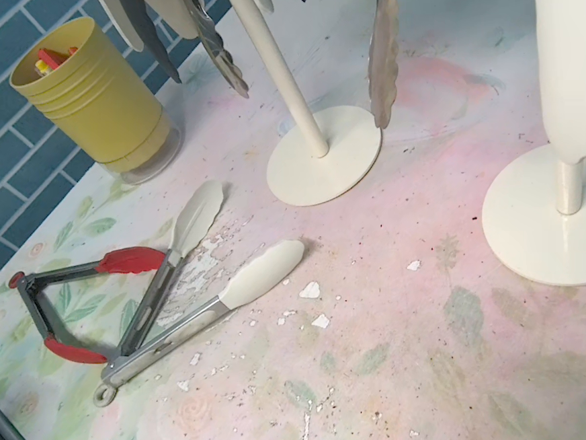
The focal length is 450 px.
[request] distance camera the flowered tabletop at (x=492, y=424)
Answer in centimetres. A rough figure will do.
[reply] 28 centimetres
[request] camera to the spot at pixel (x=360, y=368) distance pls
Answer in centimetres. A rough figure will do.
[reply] 35 centimetres
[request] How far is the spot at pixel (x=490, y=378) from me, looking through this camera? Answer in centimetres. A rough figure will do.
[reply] 30 centimetres
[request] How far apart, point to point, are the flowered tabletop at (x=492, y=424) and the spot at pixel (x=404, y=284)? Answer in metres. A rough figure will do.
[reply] 0.13 metres
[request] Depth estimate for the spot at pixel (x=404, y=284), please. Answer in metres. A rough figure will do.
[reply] 0.38 metres
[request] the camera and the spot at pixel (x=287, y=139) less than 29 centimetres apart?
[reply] No
